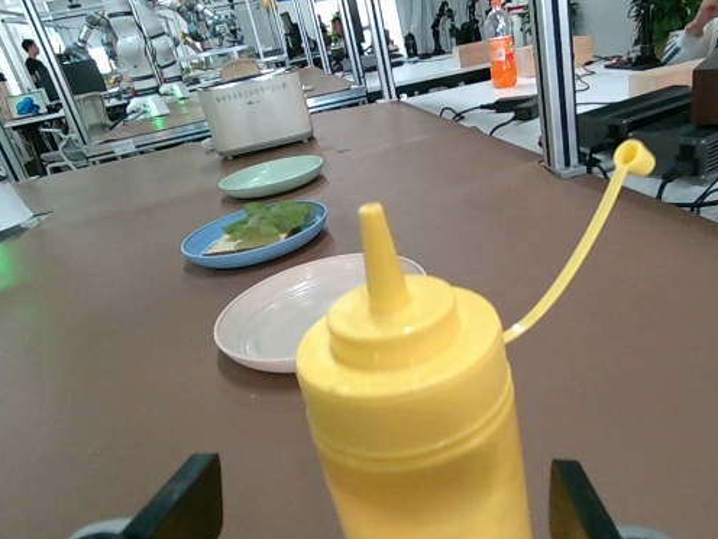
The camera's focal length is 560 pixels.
Q1. sideways offset the bottle seen at 403,373 vs gripper
Report lengths in millimeters. Positive means right.
A1. 5

